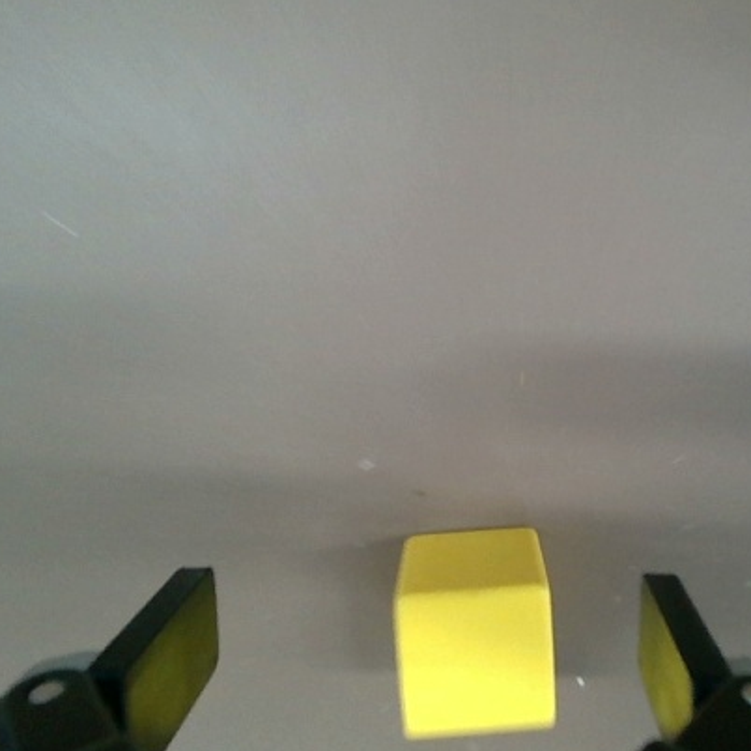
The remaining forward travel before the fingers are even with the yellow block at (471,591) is 58 mm.
